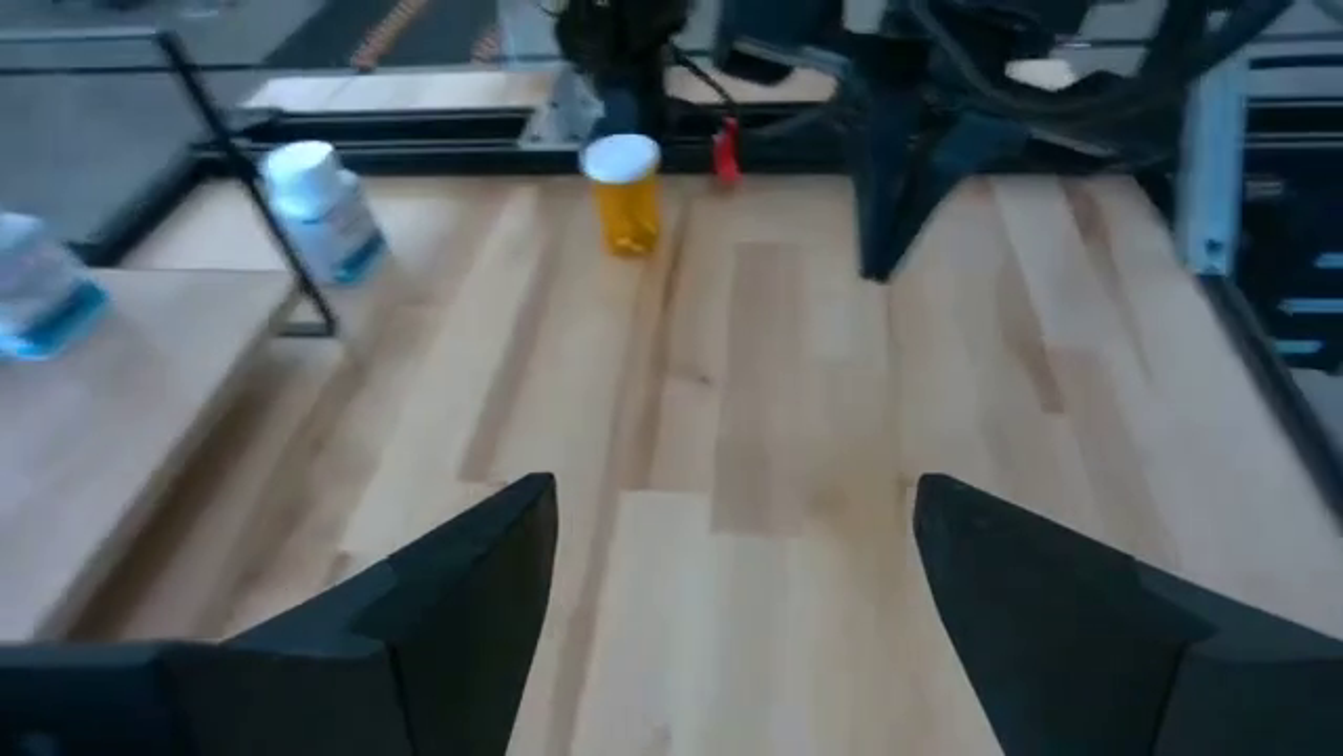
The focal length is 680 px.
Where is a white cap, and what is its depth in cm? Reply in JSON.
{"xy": [617, 158], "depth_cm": 42.2}
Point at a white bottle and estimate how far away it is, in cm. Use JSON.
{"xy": [315, 196], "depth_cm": 40.9}
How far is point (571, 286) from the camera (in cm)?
43.8
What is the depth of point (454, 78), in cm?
60.7
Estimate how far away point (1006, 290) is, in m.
0.407
